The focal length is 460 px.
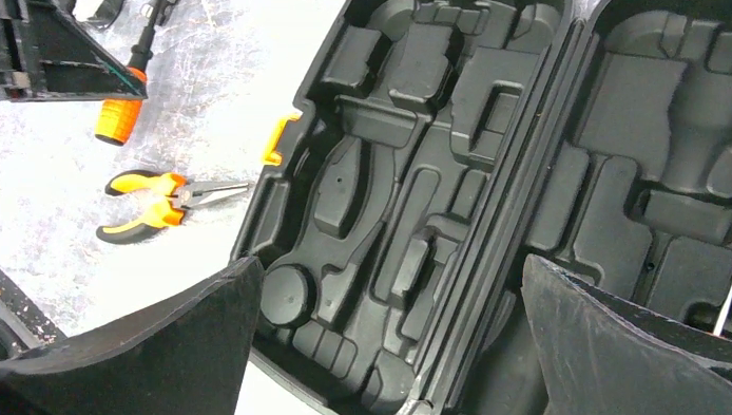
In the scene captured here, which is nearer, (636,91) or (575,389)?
(575,389)

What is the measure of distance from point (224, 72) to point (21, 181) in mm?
282

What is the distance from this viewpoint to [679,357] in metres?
0.065

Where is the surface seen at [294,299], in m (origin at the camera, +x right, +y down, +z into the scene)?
(-0.041, 0.053, 0.266)

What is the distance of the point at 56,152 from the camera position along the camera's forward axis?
18.99 inches

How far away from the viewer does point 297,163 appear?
281mm

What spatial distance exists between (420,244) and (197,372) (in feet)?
0.469

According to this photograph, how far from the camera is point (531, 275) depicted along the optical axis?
136 mm

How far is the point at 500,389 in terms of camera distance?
206 mm

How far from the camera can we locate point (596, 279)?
19.1cm

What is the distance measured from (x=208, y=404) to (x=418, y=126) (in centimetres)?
19.4

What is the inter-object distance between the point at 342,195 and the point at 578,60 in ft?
0.468

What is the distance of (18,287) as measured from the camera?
1.470ft

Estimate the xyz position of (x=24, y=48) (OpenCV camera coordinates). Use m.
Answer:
(-0.221, -0.104, 0.310)

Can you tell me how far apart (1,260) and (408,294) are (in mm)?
460

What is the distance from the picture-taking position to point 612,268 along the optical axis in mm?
185

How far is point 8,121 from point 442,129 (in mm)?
544

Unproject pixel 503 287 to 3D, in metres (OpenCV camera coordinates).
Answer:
(0.063, 0.036, 0.202)

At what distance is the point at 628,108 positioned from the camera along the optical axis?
206 millimetres

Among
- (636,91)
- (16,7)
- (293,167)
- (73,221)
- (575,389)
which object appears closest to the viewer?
(575,389)

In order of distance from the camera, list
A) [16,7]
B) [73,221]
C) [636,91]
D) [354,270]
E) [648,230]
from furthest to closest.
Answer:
1. [73,221]
2. [16,7]
3. [354,270]
4. [636,91]
5. [648,230]

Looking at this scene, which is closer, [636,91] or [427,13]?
[636,91]
